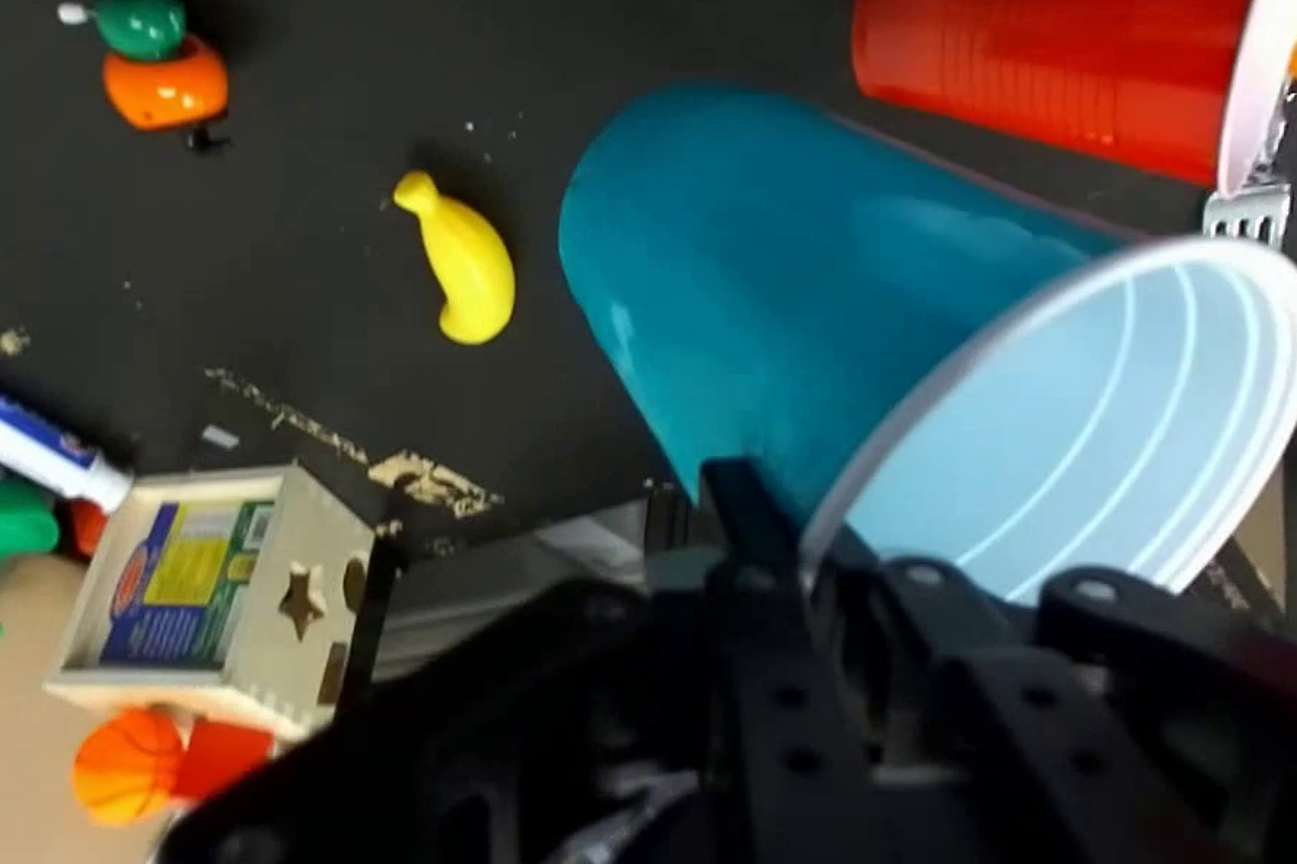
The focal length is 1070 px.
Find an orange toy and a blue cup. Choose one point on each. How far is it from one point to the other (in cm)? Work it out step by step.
Orange toy: pixel (128, 756), depth ≈ 67.1 cm
Blue cup: pixel (945, 334), depth ≈ 13.7 cm
Offset in the image plane ≈ 39.3 cm
Depth offset = 67.1 - 13.7 = 53.4 cm
Total distance = sqrt(offset in the image plane^2 + depth offset^2) = sqrt(39.3^2 + 53.4^2) = 66.3 cm
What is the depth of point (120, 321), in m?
0.55
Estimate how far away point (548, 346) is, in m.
0.52
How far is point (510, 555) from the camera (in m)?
0.77
